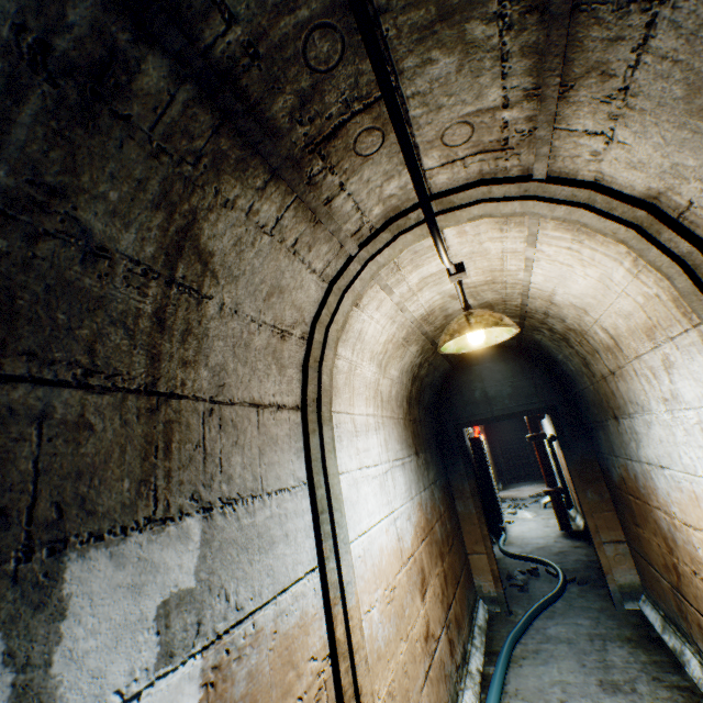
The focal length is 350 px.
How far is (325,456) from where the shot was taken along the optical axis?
1.66 meters

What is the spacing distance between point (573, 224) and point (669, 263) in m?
0.42

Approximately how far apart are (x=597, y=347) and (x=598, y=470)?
2.21 m

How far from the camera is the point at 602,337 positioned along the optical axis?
8.00 feet

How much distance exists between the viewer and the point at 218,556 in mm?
1043

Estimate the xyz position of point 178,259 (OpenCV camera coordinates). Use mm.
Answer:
(-514, -273, 1045)

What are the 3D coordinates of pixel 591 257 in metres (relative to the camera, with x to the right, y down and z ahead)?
(1.23, -0.48, 1.80)

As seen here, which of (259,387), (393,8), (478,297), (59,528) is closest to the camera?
(59,528)

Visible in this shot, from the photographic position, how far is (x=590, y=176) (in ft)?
4.37

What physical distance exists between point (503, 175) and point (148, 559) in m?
1.81

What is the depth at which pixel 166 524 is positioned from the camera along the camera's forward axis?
925 millimetres

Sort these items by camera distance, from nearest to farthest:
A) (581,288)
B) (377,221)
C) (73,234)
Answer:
(73,234) < (377,221) < (581,288)

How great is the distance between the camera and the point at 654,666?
2.84 metres

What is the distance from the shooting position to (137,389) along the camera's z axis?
93cm

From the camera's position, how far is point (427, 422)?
169 inches

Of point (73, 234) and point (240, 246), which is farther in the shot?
point (240, 246)

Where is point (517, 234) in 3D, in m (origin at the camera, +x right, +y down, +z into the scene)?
(0.91, -0.64, 1.91)

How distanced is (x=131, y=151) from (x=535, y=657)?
4.60 m

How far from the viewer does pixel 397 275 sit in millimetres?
2139

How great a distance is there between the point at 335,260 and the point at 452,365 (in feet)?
11.1

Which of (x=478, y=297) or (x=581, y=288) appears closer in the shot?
(x=581, y=288)

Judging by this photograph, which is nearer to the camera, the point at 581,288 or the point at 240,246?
the point at 240,246

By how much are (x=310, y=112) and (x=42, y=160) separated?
0.72 meters
